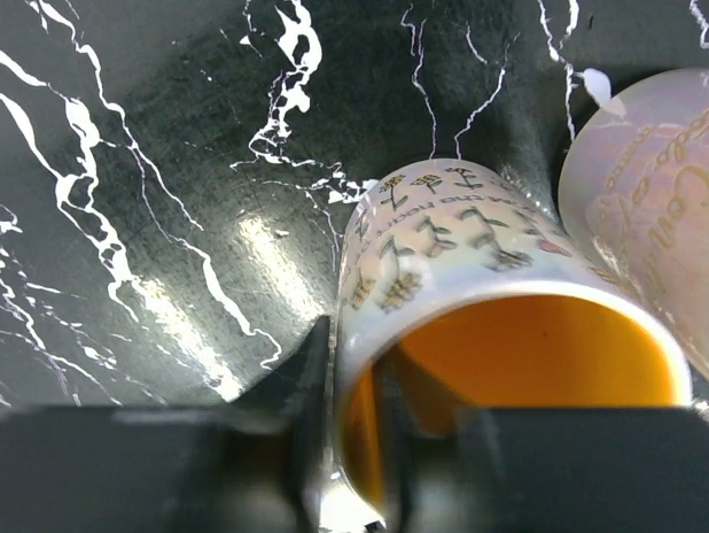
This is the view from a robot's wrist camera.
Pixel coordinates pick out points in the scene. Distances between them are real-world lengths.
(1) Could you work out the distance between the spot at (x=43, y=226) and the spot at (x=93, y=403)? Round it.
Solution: 12 cm
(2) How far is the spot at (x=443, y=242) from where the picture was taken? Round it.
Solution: 12 cm
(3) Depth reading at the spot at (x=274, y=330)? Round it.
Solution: 24 cm
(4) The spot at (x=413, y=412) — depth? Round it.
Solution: 7 cm
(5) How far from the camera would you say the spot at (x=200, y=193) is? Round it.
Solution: 21 cm
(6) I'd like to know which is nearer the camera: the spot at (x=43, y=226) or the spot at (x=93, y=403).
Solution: The spot at (x=43, y=226)
